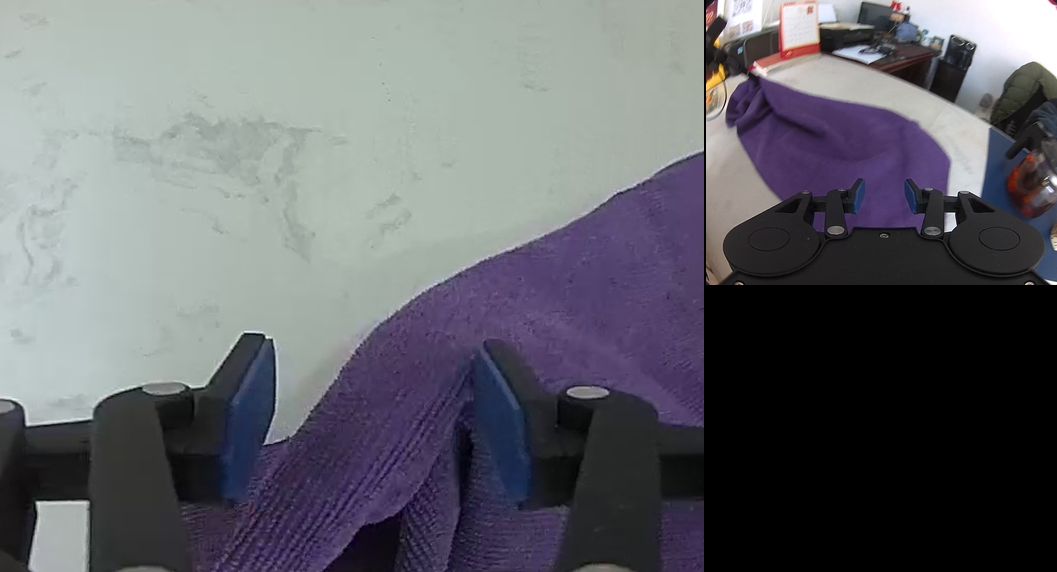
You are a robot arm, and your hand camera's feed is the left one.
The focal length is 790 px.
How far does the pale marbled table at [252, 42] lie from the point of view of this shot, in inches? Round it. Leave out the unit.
13
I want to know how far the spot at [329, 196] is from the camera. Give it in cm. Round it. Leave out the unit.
30
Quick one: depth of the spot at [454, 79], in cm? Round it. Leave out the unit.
34
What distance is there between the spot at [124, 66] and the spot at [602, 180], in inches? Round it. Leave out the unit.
8
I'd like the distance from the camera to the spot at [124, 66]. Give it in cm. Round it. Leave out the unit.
32
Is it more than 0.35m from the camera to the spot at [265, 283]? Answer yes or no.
No.
